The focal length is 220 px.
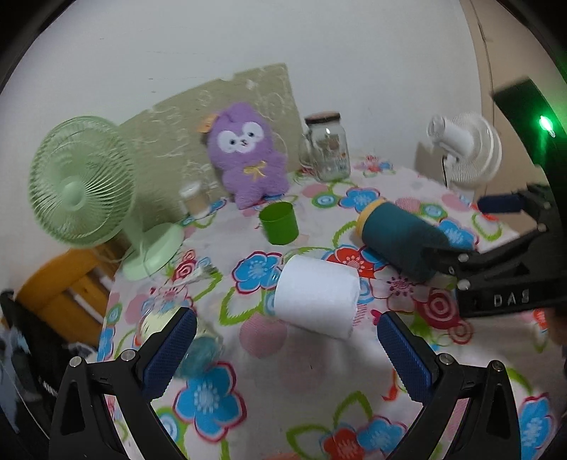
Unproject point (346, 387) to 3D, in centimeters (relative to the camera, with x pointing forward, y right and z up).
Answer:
(15.7, 5.3, -12.3)

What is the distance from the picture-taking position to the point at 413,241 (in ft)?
0.663

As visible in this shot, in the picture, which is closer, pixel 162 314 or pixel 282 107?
pixel 162 314

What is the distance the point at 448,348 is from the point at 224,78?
0.588m

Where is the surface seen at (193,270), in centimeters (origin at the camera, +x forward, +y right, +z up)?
(33.6, -15.2, -3.9)

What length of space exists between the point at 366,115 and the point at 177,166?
533mm

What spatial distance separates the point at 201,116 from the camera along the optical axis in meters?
0.392

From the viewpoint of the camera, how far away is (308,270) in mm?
186

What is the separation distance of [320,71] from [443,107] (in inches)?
23.52

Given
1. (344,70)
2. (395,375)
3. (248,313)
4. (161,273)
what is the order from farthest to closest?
1. (344,70)
2. (161,273)
3. (248,313)
4. (395,375)

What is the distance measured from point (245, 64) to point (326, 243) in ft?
1.417

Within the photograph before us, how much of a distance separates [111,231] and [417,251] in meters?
0.432

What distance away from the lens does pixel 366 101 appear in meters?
0.494

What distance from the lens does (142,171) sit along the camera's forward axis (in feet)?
1.312

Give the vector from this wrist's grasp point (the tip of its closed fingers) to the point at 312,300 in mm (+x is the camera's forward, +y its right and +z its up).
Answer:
(43, 22, -9)

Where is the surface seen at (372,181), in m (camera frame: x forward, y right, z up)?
(0.406, 0.178, 0.134)

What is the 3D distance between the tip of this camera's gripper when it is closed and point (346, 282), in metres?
0.065

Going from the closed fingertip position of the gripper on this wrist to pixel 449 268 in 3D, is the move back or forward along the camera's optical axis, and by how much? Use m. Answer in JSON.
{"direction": "back", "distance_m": 0.022}

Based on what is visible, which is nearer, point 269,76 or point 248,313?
point 248,313

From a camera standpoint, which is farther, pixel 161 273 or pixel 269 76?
pixel 269 76

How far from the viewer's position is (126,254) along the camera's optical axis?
40.5 cm

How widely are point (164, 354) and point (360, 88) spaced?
2.236 feet

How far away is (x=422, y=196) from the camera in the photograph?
33.1cm

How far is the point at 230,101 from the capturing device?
0.395 m

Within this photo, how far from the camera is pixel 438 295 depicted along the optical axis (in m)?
0.192

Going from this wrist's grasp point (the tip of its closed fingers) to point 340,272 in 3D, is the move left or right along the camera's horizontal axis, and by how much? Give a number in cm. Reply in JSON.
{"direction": "right", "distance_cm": 4.7}

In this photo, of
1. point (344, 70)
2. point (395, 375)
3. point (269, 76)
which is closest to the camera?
point (395, 375)
